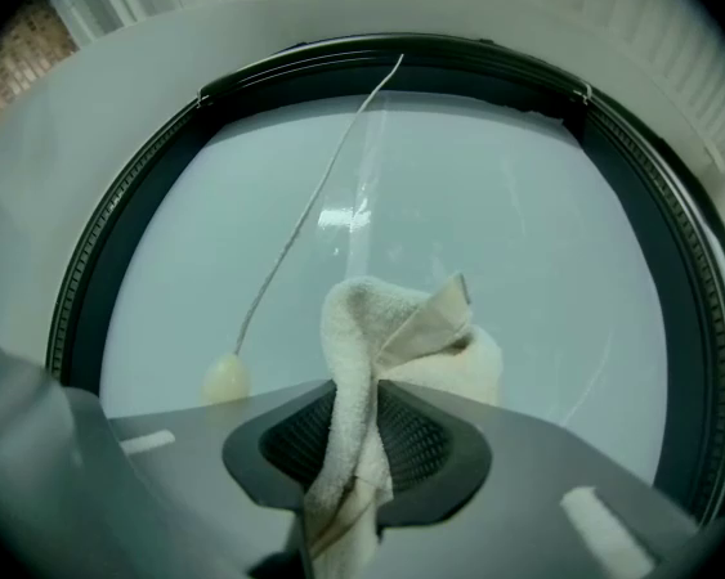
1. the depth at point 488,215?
The camera is 15.9cm from point 488,215.
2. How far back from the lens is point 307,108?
About 29.4cm from the camera.
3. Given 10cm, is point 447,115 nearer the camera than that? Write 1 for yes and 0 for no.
0
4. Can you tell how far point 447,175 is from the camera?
The depth is 18.2cm.
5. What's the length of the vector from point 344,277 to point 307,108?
My estimate is 39.2cm.
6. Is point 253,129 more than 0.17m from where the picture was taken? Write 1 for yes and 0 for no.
1
